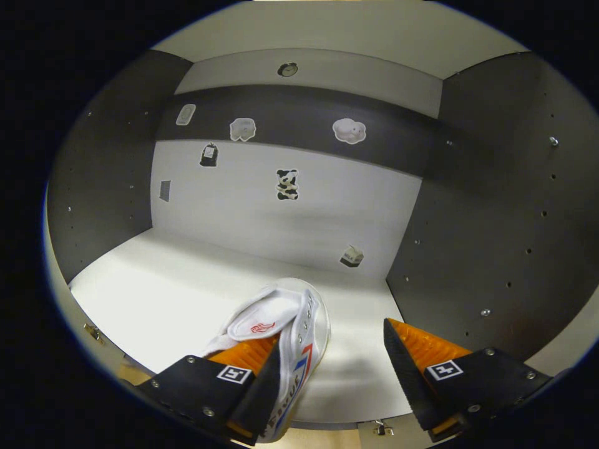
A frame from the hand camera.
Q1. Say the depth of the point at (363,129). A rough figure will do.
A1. About 10 inches.

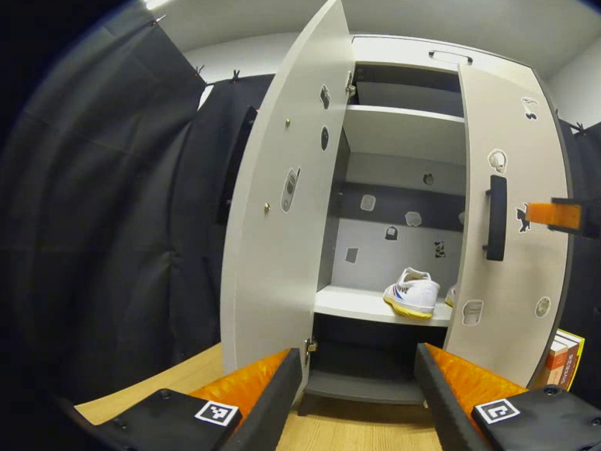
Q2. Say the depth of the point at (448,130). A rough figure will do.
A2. About 17 inches.

